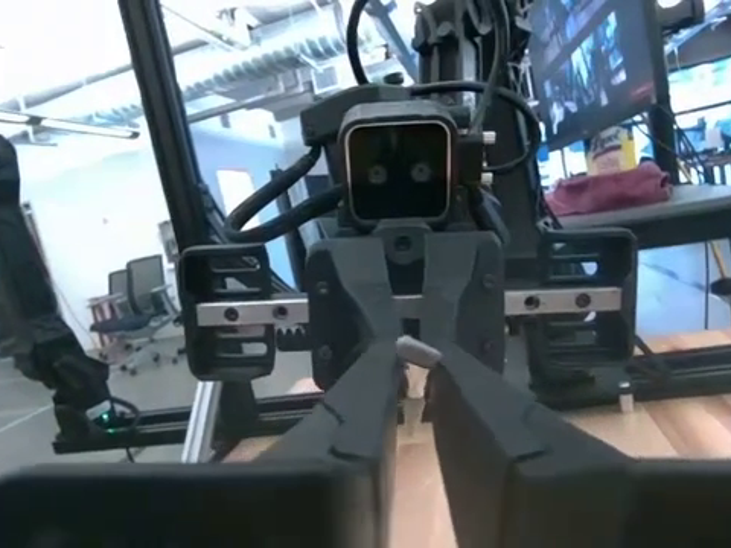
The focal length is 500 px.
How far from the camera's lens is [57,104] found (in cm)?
430.5

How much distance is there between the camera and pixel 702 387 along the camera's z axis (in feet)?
1.502

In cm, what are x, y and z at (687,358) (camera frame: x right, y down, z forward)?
(33.0, 8.7, 49.9)

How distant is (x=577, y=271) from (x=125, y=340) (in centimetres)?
466.8

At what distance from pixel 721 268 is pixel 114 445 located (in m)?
1.195

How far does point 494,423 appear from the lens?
0.069 meters

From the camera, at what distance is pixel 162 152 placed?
537mm

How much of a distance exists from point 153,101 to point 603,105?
74.5 centimetres

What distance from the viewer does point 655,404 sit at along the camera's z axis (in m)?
0.458

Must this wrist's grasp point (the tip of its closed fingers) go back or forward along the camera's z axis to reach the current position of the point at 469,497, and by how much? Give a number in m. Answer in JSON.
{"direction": "back", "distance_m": 0.031}

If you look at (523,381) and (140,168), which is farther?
(140,168)

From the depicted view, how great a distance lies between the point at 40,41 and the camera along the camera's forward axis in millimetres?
3870

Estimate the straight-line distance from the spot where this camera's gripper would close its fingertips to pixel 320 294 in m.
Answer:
0.084

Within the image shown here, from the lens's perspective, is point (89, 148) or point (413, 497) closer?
point (413, 497)

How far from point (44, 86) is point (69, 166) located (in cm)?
68.7

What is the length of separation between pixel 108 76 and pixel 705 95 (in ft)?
17.283

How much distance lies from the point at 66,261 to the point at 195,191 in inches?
180.62

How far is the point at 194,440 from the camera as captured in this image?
1.674 feet

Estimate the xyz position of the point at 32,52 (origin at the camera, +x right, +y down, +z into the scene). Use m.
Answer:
(-2.666, -1.776, 3.939)

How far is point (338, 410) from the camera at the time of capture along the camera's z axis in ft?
0.233

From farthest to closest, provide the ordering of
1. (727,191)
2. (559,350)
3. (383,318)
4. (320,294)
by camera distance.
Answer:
(727,191) → (559,350) → (320,294) → (383,318)

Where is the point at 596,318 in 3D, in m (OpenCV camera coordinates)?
(0.096, 0.019, 0.203)

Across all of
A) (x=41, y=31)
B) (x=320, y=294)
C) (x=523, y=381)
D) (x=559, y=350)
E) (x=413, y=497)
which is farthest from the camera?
(x=41, y=31)

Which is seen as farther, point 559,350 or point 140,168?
point 140,168

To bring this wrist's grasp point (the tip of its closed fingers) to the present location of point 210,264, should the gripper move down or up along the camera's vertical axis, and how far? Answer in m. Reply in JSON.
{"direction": "up", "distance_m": 0.023}

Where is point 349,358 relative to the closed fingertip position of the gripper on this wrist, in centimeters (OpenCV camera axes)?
(-1.7, 1.2, 7.4)

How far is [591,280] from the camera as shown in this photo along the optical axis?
200 mm
